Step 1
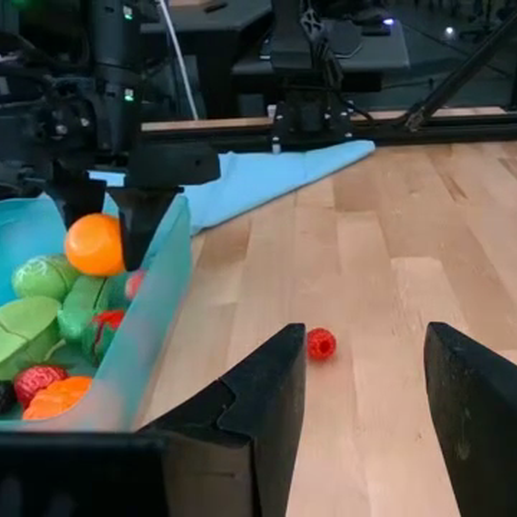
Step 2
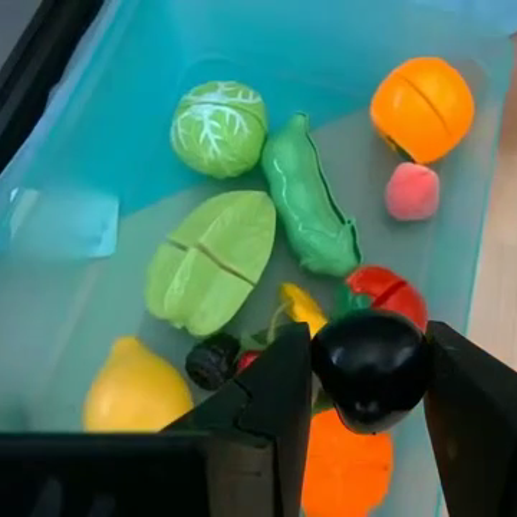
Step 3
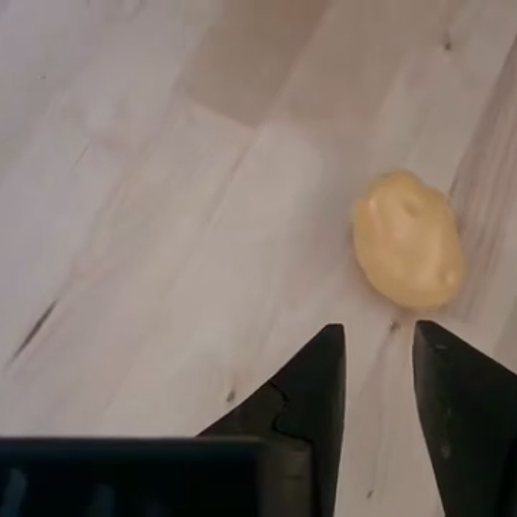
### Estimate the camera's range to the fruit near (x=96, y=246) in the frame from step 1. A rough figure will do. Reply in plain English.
Somewhere near 0.35 metres.

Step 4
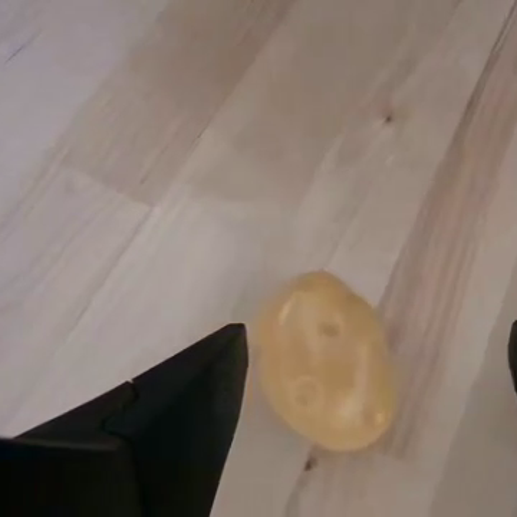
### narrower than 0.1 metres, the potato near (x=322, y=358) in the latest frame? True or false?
true

